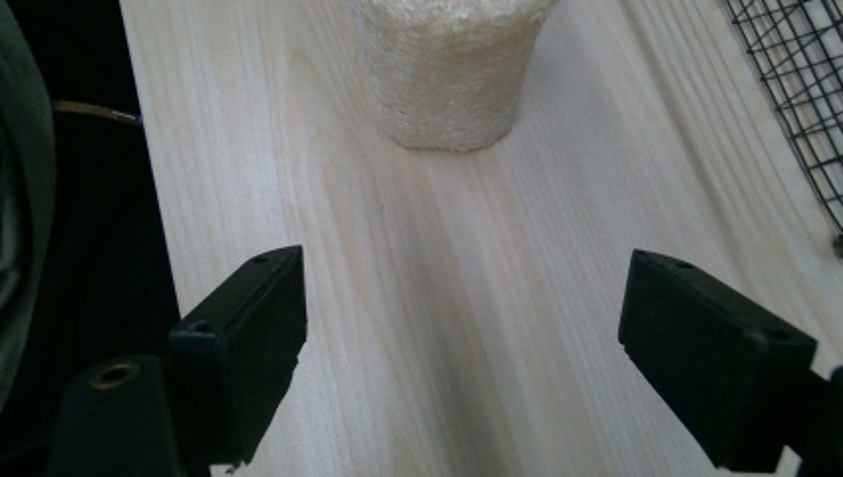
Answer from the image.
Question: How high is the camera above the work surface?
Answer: 16.2 cm

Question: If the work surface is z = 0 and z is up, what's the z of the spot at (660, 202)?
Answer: 0.0 cm

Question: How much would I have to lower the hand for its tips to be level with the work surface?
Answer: 5.0 cm

